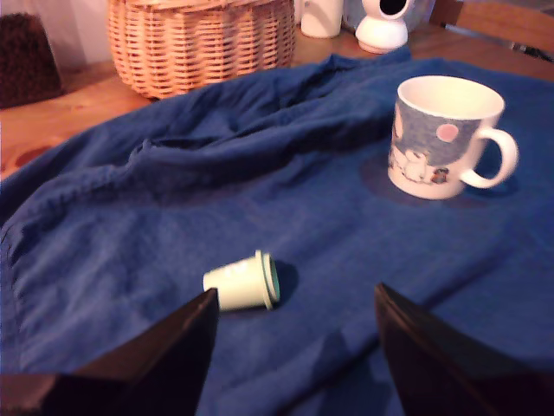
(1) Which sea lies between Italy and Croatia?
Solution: The Adriatic Sea lies between Italy and Croatia.
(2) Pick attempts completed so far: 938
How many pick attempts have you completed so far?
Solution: 938 pick attempts.
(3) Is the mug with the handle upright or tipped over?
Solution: Upright.
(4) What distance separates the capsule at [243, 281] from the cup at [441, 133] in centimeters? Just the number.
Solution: 18.9
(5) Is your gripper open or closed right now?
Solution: It is open.
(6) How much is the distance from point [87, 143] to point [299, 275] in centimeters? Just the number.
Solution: 20.9
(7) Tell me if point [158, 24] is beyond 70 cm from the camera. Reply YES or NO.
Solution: NO
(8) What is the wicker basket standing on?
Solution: The wicker basket is standing on a wooden surface.
